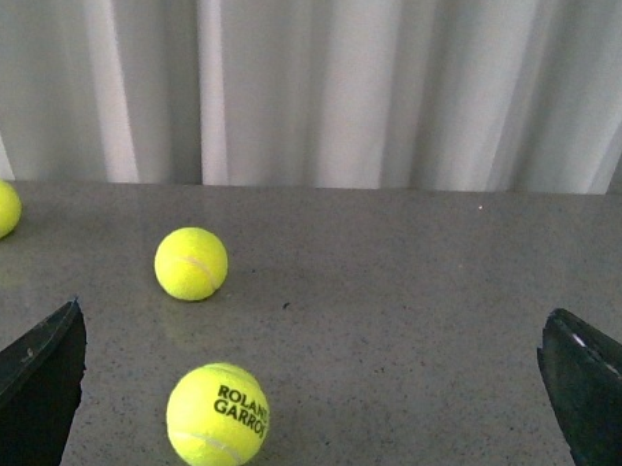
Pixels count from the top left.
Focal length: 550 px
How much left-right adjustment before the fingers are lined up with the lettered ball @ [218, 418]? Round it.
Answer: About 0.03 m left, I think.
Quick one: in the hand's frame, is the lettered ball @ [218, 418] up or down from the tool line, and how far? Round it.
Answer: It's 0.22 m down in the gripper's frame.
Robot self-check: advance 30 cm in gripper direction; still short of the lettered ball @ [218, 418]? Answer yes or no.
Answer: no
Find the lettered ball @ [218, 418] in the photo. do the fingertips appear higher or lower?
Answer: The fingertips are higher in the photo.
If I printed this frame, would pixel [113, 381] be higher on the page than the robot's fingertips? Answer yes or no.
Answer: No.
